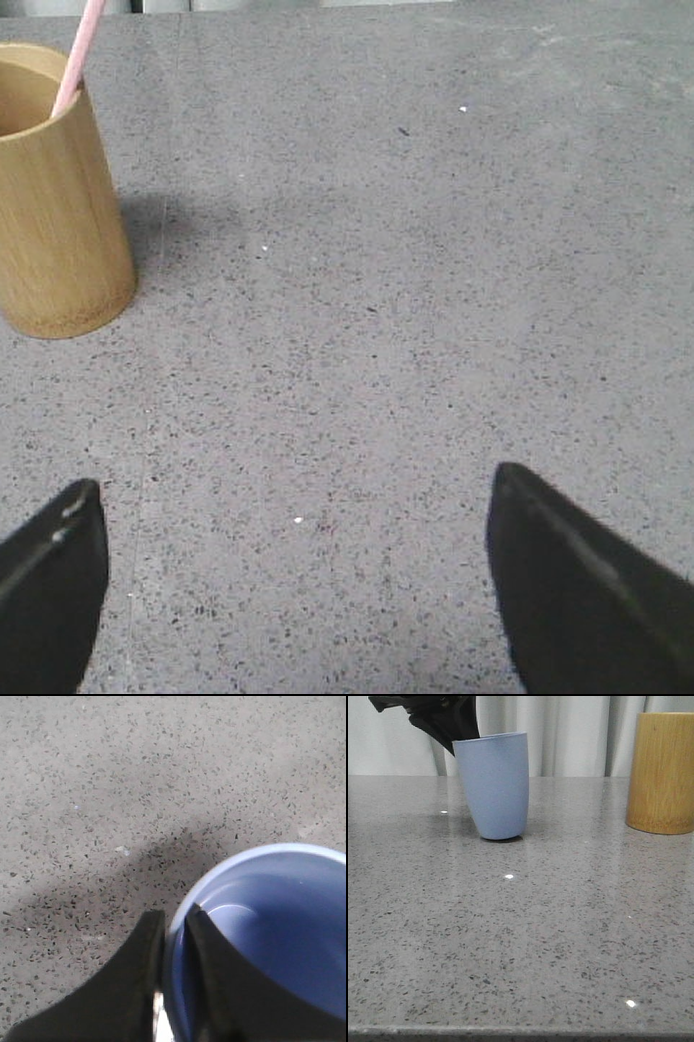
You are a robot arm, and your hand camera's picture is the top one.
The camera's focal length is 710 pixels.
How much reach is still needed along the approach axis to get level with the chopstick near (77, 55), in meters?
0.225
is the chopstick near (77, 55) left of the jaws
yes
